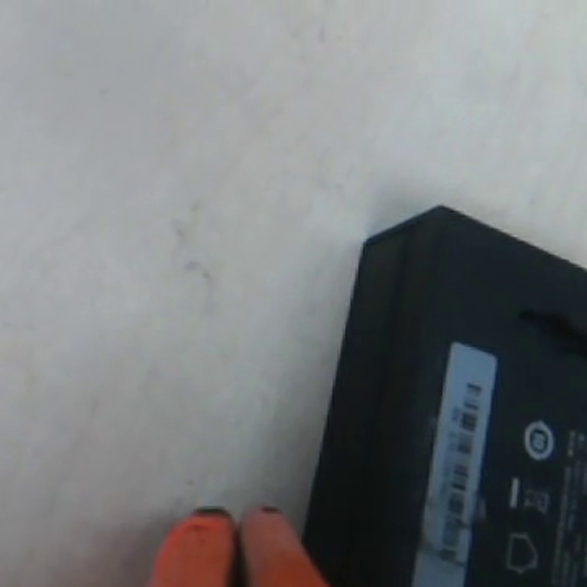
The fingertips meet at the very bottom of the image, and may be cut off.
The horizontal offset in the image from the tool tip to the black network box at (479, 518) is 3.6 cm right.
